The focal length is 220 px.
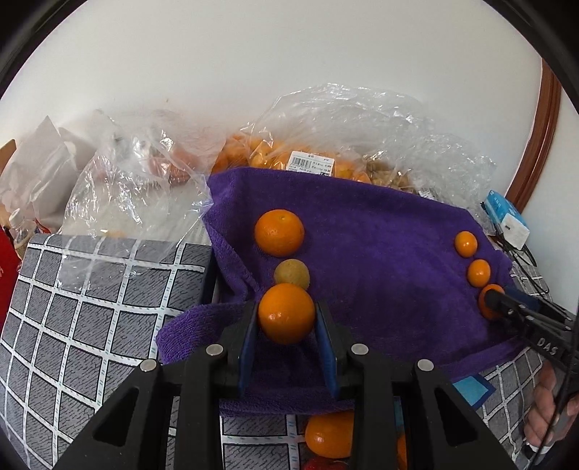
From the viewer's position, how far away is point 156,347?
11.3 centimetres

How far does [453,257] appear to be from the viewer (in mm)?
215

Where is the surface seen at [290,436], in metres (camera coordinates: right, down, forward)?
(0.002, 0.106, 0.094)

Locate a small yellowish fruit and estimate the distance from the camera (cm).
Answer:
(291, 274), 14.7 cm

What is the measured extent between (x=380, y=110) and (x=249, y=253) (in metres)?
0.247

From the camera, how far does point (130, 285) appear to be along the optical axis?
0.140 m

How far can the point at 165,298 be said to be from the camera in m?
0.139

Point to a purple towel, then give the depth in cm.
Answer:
[380, 231], 22.5 cm

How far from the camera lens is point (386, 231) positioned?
22.8cm

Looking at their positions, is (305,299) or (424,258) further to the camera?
(424,258)

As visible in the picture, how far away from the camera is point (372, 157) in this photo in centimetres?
29.8

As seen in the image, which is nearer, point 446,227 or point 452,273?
point 452,273

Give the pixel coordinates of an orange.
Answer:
(285, 312)

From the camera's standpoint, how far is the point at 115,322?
119 millimetres

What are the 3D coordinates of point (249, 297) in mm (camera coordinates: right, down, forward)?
(-24, 31, 143)

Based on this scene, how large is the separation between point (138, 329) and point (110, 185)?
0.151 metres

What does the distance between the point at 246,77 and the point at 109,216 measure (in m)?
0.281

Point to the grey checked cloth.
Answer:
[90, 307]

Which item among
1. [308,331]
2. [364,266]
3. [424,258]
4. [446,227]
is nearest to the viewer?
[308,331]

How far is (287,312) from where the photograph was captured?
0.329ft

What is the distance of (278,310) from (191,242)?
0.113m
